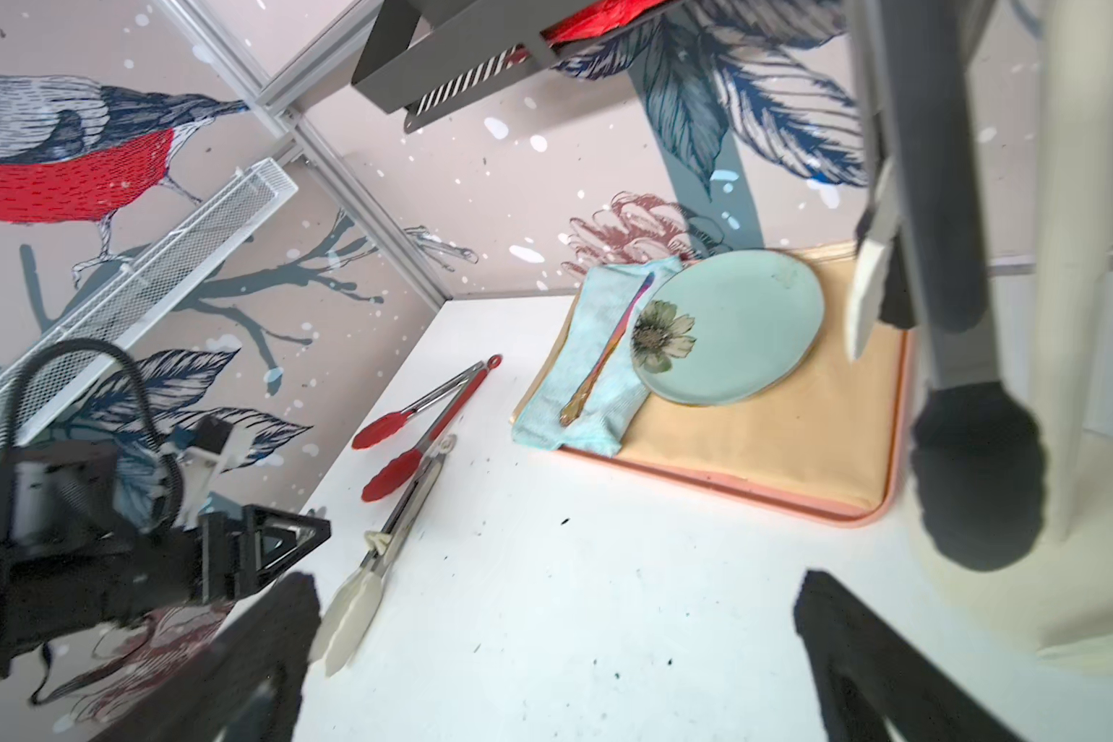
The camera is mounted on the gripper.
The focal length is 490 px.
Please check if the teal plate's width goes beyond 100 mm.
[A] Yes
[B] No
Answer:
[A]
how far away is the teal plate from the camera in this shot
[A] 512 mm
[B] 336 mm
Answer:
[A]
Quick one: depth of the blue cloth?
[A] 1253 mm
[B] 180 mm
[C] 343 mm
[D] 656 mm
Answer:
[D]
